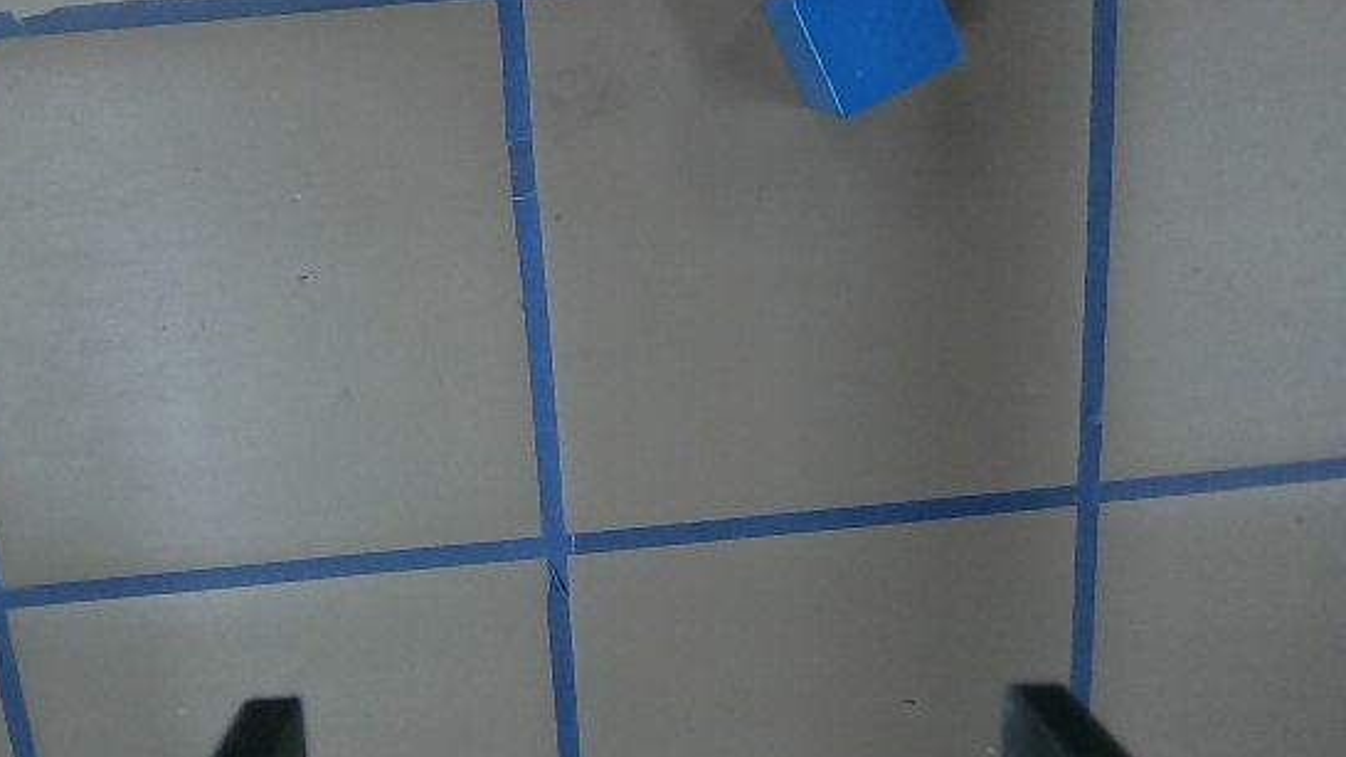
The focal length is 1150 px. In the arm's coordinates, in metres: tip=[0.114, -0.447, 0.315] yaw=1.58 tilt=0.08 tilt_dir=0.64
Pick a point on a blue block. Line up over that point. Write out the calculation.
Blue block: pixel (861, 25)
Spot straight below the gripper: (558, 314)
Gap right in the picture ≈ 0.108 m
Gap up in the picture ≈ 0.111 m
Picture right, in the arm's axes = (cos(yaw), sin(yaw)) = (cos(1.58), sin(1.58)) = (-0.009, 1.000)
Picture up, in the arm's axes = (-sin(yaw), cos(yaw)) = (-1.000, -0.009)
Move = gap right * picture right + gap up * picture up = 0.108 * (-0.009, 1.000) + 0.111 * (-1.000, -0.009) = (-0.112, 0.107) m
Goal = tip + move = (0.114, -0.447) + (-0.112, 0.107) = (0.002, -0.340) m
Distance to move = sqrt((-0.112)^2 + 0.107^2) = 0.155 m
Lined up before the move (within 0.02 m)? 0.155 >= 0.02, so no
